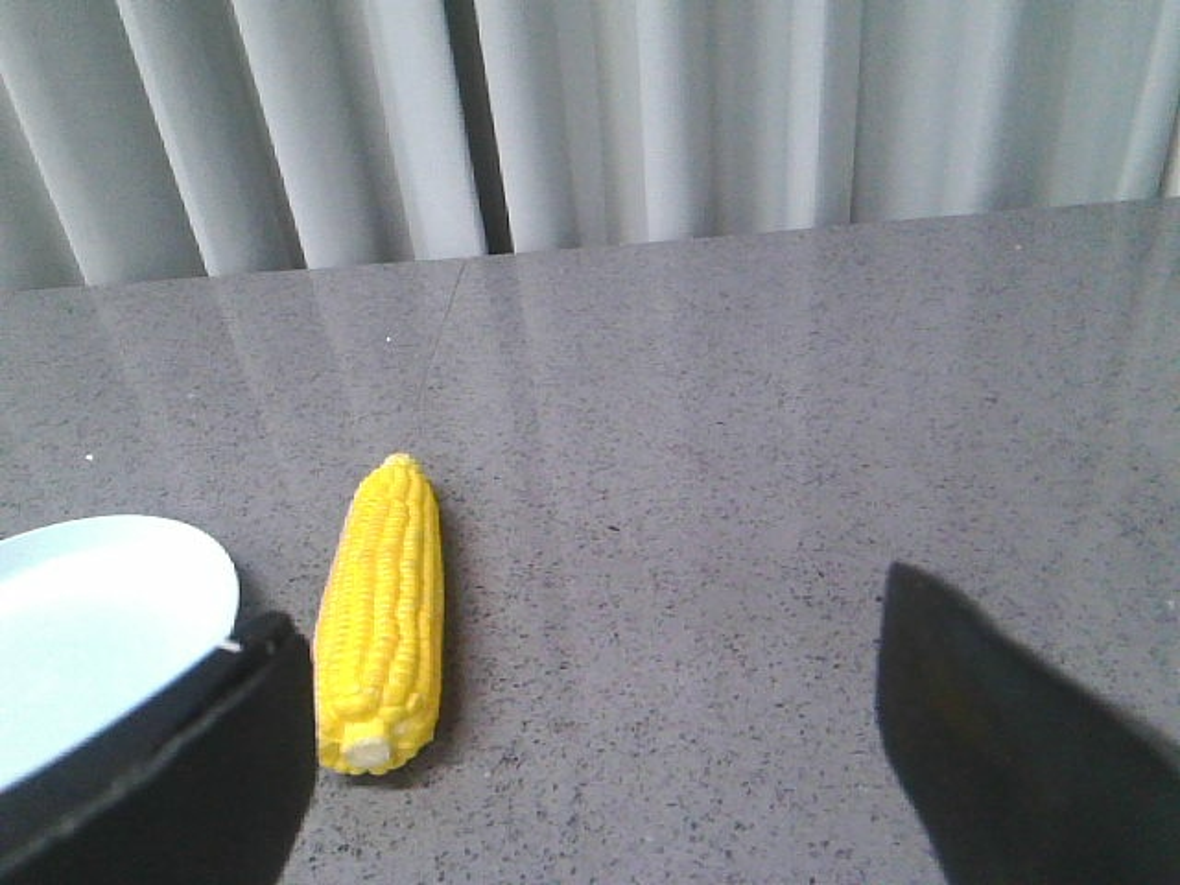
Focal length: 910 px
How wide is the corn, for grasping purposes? 0.048 meters
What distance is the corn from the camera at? 0.341 meters
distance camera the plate 0.430 meters
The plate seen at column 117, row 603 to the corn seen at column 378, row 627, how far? 0.168 meters
